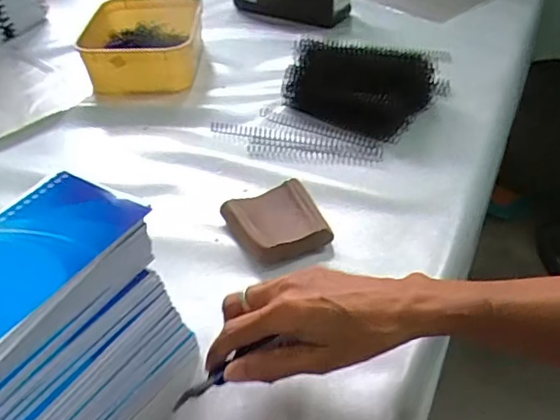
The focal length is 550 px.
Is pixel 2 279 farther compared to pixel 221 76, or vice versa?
pixel 221 76

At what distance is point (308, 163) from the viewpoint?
62.7cm

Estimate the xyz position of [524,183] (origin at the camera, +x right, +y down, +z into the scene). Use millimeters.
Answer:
(772, -84, 1729)

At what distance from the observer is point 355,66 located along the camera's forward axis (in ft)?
2.227

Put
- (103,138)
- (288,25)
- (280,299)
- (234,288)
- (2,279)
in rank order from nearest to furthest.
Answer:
(2,279)
(280,299)
(234,288)
(103,138)
(288,25)

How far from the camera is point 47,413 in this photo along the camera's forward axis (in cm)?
33.3

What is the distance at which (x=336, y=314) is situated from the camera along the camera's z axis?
0.338 metres

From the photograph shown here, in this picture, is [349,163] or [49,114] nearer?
[349,163]

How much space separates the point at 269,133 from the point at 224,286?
24.8 cm

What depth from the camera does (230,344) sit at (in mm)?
359

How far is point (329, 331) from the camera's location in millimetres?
339

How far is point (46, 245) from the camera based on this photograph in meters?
0.329

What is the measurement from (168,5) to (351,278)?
65.3cm

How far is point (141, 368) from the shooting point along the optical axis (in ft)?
1.273

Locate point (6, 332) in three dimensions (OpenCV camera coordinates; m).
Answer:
(-0.138, 0.062, 0.282)

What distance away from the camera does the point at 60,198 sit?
1.184ft

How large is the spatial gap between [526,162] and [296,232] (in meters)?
1.382

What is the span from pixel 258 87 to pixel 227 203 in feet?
0.926

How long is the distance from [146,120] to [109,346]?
16.32 inches

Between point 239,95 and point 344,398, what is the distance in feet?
1.567

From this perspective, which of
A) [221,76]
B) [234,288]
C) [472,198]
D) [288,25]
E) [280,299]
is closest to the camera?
[280,299]

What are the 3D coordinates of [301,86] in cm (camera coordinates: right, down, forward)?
(2.7, -15.8, 69.9)

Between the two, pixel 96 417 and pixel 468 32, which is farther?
pixel 468 32
